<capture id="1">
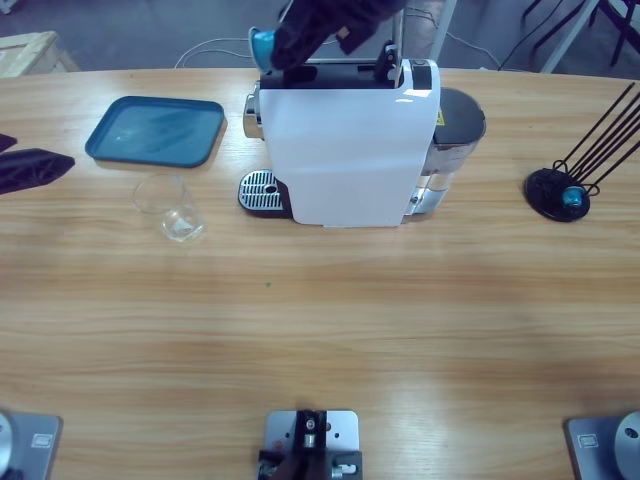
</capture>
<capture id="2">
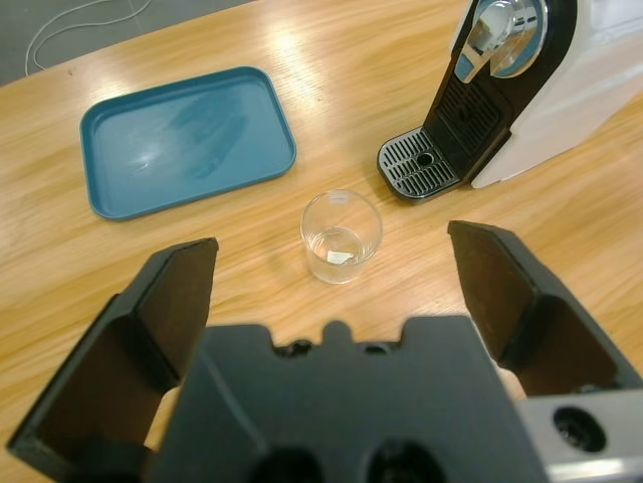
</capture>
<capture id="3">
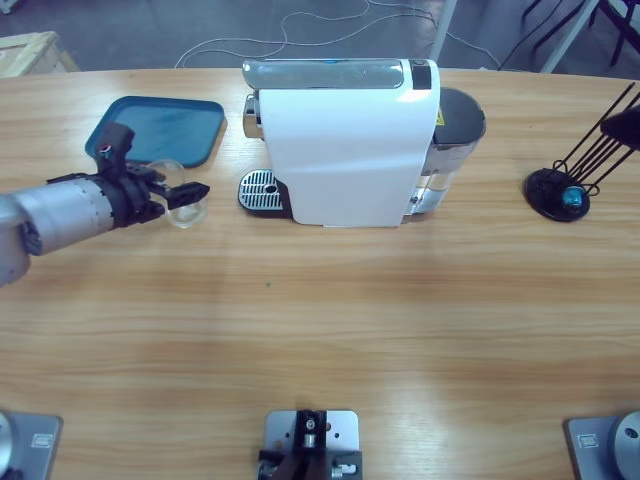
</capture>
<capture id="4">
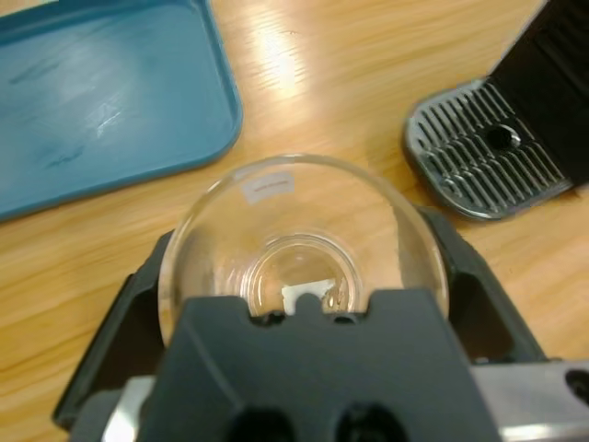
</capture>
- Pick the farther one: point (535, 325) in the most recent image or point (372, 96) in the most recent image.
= point (372, 96) in the most recent image
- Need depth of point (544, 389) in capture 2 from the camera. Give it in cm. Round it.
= 7
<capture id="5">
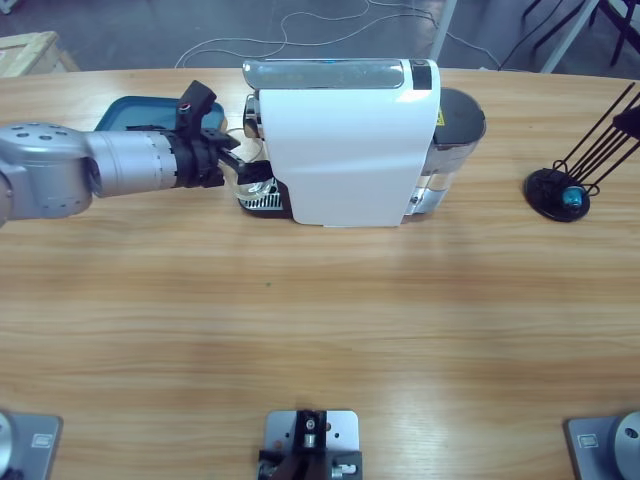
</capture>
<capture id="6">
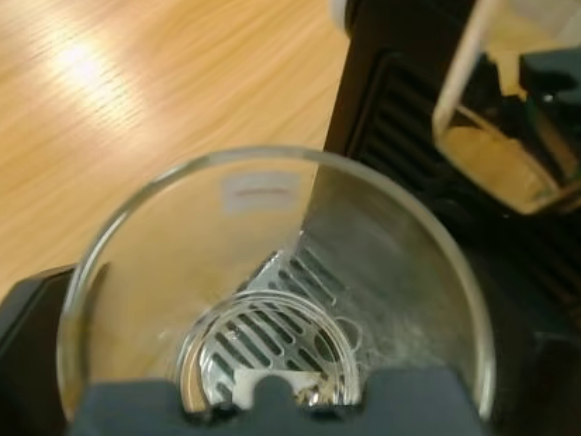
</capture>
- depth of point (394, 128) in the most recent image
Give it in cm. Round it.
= 10
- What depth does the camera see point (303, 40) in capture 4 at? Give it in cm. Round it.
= 20
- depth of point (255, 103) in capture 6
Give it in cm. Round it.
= 24
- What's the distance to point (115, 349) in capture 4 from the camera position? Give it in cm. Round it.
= 7
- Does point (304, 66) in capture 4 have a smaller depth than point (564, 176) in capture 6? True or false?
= false
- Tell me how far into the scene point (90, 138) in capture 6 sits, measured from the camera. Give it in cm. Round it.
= 21
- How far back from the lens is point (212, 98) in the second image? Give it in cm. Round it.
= 39
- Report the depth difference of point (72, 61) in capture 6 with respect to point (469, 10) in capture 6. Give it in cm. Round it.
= 16
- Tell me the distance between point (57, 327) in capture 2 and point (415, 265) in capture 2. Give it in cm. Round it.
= 38
